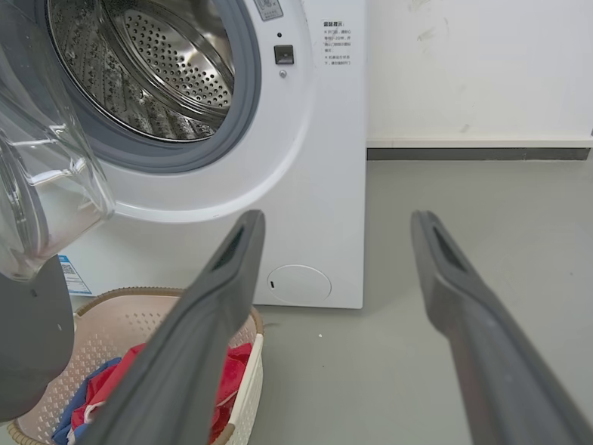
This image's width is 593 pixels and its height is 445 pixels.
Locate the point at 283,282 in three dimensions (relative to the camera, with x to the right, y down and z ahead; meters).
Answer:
(-0.023, 0.104, 0.667)

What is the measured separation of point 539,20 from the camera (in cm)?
82.7

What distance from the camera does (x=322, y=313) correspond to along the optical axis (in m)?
0.728

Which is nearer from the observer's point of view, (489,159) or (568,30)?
(568,30)

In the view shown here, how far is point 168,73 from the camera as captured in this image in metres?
0.856

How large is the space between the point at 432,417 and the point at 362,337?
17.0 cm

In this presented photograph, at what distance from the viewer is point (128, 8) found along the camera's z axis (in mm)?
781

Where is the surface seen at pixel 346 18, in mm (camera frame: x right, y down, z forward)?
(51, -215, 377)

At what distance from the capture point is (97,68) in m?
0.756

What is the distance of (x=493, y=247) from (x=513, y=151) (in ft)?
1.340

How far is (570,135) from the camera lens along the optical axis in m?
0.996

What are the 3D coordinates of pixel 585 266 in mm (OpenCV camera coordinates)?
(611, 95, 737)

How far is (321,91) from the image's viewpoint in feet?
1.419

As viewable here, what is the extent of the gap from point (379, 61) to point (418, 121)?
0.700 ft

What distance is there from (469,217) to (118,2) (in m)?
0.924

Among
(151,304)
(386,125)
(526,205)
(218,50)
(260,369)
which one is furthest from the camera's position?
(386,125)

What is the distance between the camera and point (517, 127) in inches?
39.52

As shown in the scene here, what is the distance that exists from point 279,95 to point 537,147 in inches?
36.39

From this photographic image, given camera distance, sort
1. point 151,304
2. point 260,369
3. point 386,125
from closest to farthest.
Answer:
point 260,369, point 151,304, point 386,125

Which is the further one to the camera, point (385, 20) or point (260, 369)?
point (385, 20)

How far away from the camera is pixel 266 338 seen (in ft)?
2.302

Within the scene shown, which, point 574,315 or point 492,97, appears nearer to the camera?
point 574,315

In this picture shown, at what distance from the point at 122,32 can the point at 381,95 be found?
0.641 metres
